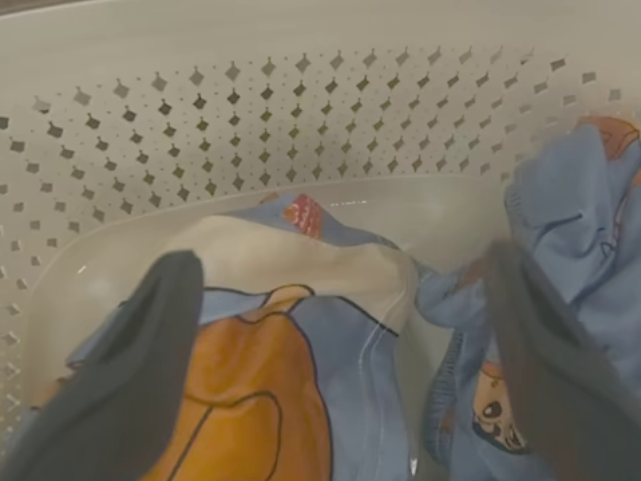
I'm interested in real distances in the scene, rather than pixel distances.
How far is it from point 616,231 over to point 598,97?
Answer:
Straight line: 61 mm.
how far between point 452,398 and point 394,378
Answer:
30 mm or so.
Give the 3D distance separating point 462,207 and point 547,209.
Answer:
Straight line: 77 mm.
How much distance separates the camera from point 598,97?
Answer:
Depth: 242 mm.
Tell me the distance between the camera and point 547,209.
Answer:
Close to 228 mm.
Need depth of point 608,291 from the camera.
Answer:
That's 209 mm.
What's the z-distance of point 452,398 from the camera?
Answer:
Estimated at 274 mm.
